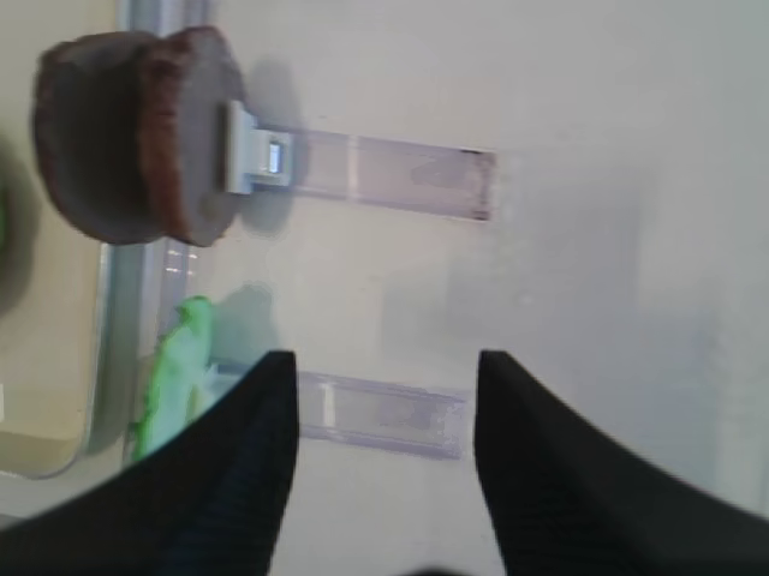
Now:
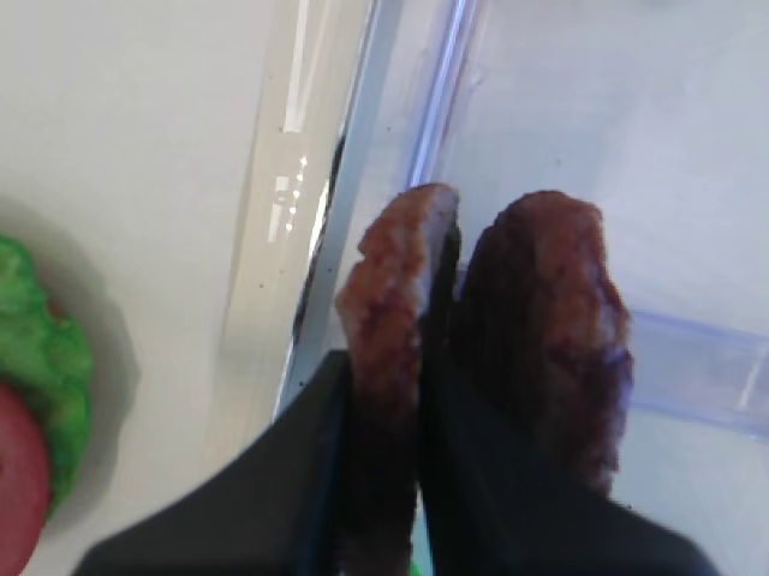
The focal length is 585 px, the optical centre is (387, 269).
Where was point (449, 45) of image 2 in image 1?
out of view
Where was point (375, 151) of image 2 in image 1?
hidden
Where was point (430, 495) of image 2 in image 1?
on the gripper
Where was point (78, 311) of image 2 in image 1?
[5, 166]
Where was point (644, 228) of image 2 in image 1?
[347, 83]
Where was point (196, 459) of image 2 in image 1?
[81, 259]
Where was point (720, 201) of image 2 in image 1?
[393, 59]
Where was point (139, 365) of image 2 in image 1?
[42, 198]
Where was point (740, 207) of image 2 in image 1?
[407, 62]
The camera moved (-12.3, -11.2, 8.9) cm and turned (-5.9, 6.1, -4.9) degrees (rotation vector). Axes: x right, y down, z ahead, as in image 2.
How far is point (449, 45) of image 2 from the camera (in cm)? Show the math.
In image 1: out of view, so can't triangulate
Depth ≈ 17.5 cm
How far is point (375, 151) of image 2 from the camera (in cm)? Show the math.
In image 1: hidden, so can't triangulate
Depth ≈ 17.9 cm
